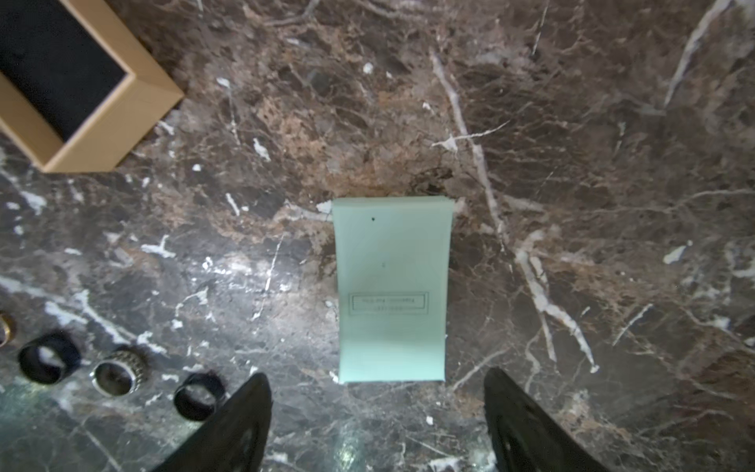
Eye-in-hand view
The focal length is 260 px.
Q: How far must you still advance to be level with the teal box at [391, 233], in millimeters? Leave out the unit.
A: 35
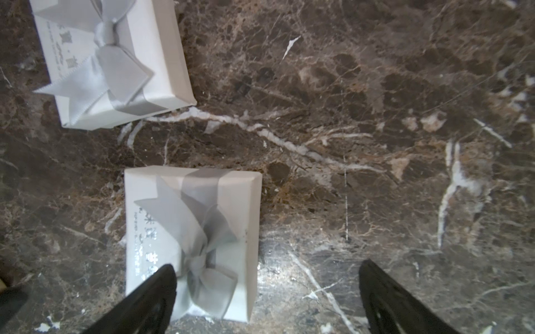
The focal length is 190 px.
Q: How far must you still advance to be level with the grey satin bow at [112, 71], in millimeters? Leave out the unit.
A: 47
